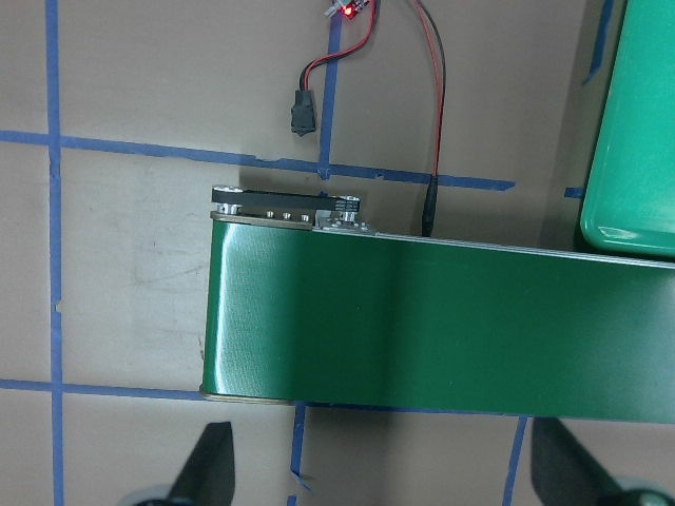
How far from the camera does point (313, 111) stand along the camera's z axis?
0.44 m

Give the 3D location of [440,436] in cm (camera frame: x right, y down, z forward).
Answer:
(10.7, 19.5, 52.2)

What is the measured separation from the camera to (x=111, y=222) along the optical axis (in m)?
0.45

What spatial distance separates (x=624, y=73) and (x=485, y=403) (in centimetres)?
33.0

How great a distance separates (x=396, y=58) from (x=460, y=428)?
1.244 feet

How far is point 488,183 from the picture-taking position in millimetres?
469

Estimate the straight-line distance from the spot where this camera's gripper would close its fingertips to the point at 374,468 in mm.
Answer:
404

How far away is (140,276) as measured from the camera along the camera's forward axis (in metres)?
0.46

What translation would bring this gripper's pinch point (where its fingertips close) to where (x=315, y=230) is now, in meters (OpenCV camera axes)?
(-0.032, -0.077, 0.232)

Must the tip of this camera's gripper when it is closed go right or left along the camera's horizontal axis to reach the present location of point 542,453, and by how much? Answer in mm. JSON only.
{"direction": "right", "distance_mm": 44}

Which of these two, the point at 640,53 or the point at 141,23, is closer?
the point at 141,23

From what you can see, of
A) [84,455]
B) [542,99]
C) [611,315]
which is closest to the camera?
[611,315]

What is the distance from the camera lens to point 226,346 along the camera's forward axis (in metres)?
0.40

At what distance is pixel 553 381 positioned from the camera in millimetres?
436

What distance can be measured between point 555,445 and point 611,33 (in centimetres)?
44.8

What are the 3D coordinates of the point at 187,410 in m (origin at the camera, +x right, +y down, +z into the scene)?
(-0.155, 0.158, 0.495)

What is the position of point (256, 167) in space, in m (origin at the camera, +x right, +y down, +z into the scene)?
(-0.077, -0.081, 0.449)

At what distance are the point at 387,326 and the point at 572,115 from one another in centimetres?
26.7

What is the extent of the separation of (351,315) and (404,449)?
204 millimetres

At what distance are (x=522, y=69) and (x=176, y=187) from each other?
13.18 inches

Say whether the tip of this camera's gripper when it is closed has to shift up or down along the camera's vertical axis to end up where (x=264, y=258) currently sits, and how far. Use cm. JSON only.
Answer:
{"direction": "up", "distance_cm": 5.4}

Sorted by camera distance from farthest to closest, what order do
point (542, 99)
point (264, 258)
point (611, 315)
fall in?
point (542, 99), point (611, 315), point (264, 258)

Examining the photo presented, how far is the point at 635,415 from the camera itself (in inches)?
17.87

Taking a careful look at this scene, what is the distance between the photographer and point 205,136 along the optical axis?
1.442 feet

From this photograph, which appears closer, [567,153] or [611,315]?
[611,315]

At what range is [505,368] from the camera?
42.9 centimetres

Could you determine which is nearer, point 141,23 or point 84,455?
point 141,23
